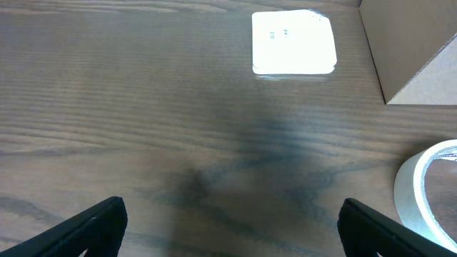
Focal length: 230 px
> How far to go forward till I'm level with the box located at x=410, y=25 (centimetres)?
Still 13 cm.
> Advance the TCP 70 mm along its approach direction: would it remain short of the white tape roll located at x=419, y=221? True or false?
false
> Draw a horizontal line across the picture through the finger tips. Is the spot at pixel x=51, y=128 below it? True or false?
False.
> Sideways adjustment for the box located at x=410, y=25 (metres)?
Estimate: 0.14 m to the right.
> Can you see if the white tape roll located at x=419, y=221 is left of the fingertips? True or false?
false
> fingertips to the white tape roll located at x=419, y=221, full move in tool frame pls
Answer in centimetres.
Move 12 cm to the right, 5 cm down and 4 cm forward.
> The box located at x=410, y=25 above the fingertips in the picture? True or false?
True.
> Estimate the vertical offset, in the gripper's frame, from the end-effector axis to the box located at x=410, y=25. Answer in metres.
The gripper's vertical error to the box located at x=410, y=25, expressed in its own frame, is 0.07 m up.
